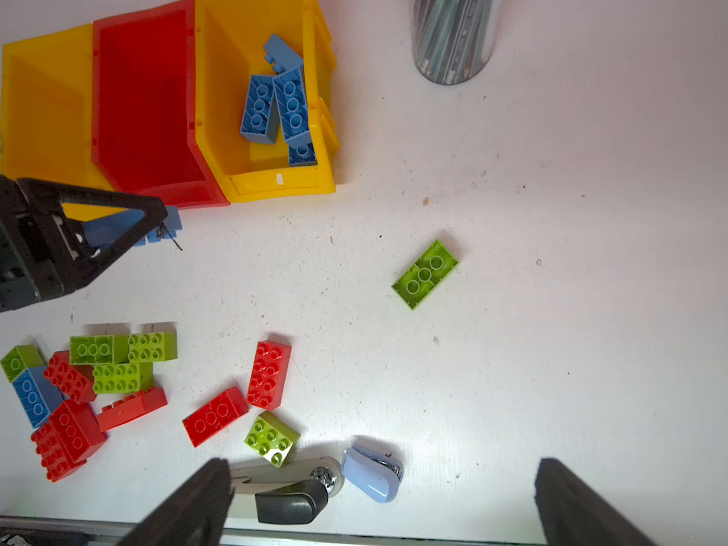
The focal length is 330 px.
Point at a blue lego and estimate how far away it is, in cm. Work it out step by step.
Location: (261, 119)
Opposite edges: (256, 142), (268, 75)
Size in pixels = √((268 − 256)² + (142 − 75)²) = 68 px
True size ≈ 7.1 cm
Depth = focal length × true size / size in pixels = 330 × 7.1 / 68 = 34.5 cm
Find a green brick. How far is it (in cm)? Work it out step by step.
Location: (434, 264)
Opposite edges: (402, 297), (448, 251)
Size in pixels = √((448 − 402)² + (297 − 251)²) = 65 px
True size ≈ 6.4 cm
Depth = focal length × true size / size in pixels = 330 × 6.4 / 65 = 32.5 cm
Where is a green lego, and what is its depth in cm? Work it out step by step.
Location: (271, 438)
Opposite edges: (253, 424), (288, 451)
Size in pixels = √((288 − 253)² + (451 − 424)²) = 44 px
True size ≈ 4.7 cm
Depth = focal length × true size / size in pixels = 330 × 4.7 / 44 = 35.2 cm
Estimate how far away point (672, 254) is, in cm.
30.5
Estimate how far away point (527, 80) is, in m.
0.337
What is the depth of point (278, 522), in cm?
30.6
